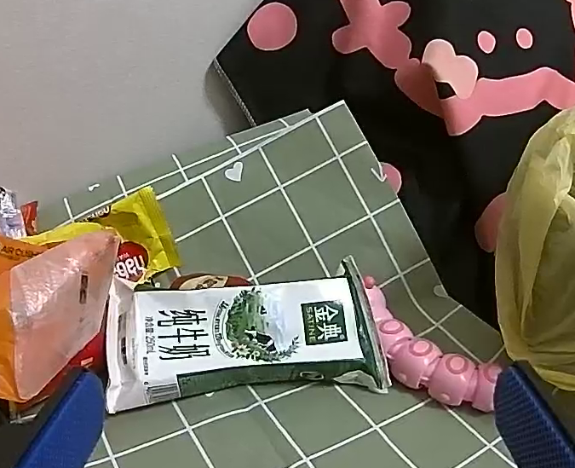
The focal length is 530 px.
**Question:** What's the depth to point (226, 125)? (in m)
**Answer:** 0.457 m

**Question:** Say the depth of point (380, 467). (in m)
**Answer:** 0.262 m

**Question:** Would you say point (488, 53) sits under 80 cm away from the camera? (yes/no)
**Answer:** yes

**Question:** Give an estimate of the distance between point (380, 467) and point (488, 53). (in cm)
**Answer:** 33.7 cm

